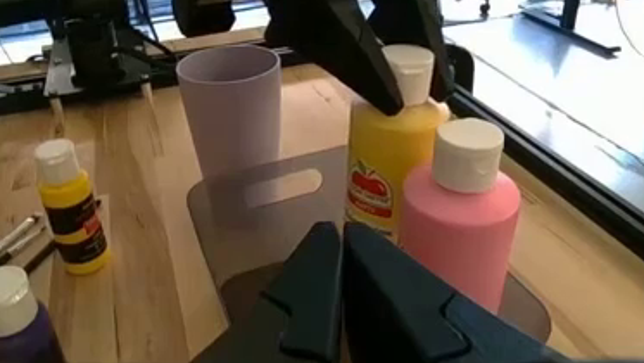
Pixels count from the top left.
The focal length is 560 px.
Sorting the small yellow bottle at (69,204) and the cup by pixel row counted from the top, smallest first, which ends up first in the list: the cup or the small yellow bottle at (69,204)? the cup
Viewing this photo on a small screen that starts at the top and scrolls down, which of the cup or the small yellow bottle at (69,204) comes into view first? the cup
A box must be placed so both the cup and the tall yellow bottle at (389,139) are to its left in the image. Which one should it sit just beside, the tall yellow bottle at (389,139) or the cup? the tall yellow bottle
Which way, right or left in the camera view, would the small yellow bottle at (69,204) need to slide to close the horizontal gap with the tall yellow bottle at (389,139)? right
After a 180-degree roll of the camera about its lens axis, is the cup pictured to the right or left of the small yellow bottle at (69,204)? left
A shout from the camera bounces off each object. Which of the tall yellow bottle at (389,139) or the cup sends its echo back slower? the cup
